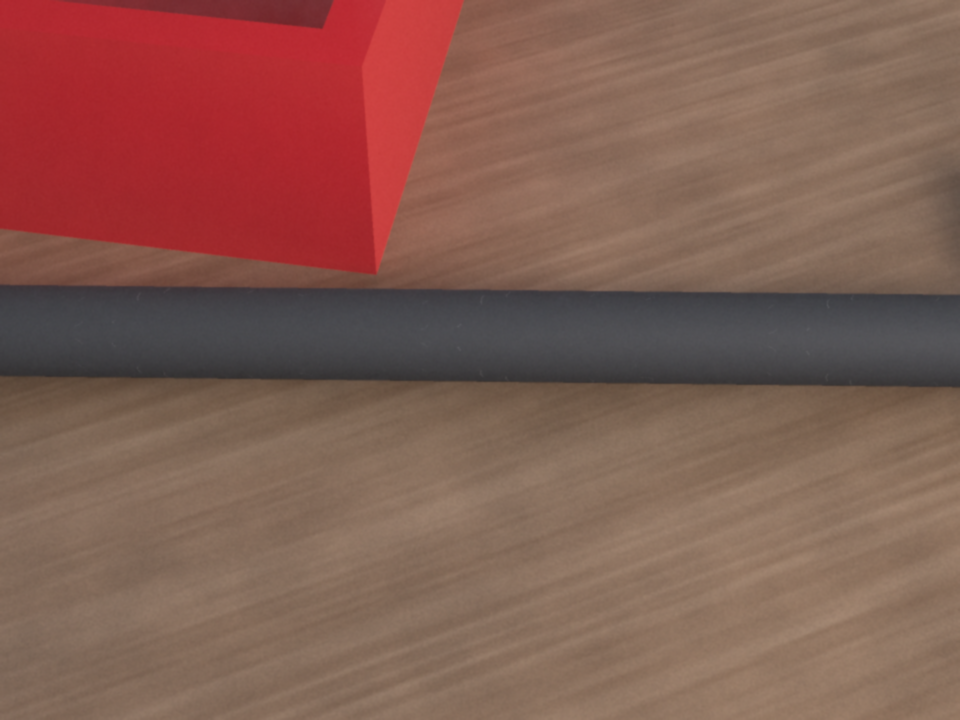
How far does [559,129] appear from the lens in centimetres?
57.8

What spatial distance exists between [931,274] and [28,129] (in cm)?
25.9

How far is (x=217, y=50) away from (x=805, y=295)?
16.8cm

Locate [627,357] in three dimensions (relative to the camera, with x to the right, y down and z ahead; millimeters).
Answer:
(39, -1, 487)

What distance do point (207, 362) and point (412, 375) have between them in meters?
0.054

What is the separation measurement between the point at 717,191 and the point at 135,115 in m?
0.174

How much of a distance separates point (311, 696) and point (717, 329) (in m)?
0.142

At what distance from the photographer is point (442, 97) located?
0.589m

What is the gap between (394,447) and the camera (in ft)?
1.606

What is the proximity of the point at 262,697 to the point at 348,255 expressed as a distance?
14.5 centimetres

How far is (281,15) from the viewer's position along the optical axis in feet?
2.016

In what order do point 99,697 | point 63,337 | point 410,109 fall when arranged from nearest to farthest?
point 99,697
point 63,337
point 410,109

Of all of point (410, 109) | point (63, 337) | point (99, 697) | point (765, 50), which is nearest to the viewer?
point (99, 697)

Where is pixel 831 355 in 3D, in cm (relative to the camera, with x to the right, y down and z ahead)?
(9.2, -0.1, 48.5)

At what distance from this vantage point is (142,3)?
62.0cm

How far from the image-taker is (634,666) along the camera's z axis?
44.2 centimetres

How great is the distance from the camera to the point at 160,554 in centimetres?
46.6

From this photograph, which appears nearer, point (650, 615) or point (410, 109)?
point (650, 615)

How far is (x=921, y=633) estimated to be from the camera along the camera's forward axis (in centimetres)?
44.8

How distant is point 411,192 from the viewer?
0.558m

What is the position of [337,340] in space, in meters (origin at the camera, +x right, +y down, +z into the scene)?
(-0.037, -0.005, 0.487)

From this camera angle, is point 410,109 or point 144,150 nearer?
point 144,150
